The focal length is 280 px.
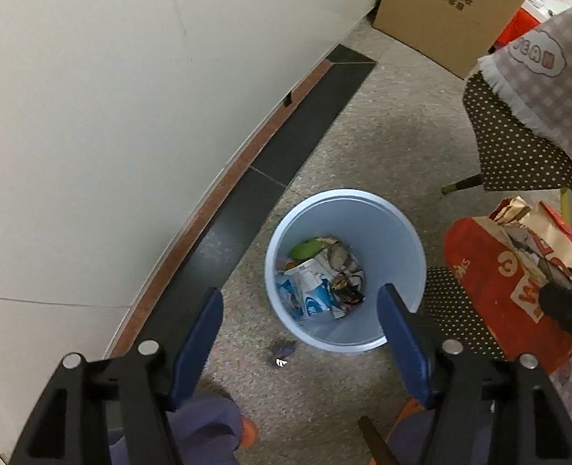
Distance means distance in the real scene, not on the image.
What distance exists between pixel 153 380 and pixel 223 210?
644 mm

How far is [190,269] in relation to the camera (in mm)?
655

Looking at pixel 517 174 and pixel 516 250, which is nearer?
pixel 516 250

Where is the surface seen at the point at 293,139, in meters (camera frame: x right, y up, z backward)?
(0.020, 0.252, -0.742)

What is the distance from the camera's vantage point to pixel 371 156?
2.421 ft

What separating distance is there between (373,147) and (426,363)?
0.76m

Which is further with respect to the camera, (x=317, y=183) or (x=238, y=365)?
(x=317, y=183)

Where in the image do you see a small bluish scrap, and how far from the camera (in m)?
[283, 355], 0.611 m

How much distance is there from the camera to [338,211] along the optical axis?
486 millimetres

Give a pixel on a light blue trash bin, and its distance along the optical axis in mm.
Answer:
(406, 241), 431 mm

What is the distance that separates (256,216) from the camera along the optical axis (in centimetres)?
68.9

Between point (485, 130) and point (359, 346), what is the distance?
38.1 cm

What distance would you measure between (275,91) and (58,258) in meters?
0.57

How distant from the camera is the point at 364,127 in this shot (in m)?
0.76

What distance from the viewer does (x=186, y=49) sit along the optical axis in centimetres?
28.5

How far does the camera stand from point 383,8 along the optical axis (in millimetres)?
784

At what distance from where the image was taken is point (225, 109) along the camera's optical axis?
47.2 cm

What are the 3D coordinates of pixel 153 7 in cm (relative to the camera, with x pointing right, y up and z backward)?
(-13.8, 22.4, -19.4)

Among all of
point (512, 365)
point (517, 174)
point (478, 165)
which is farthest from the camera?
point (478, 165)
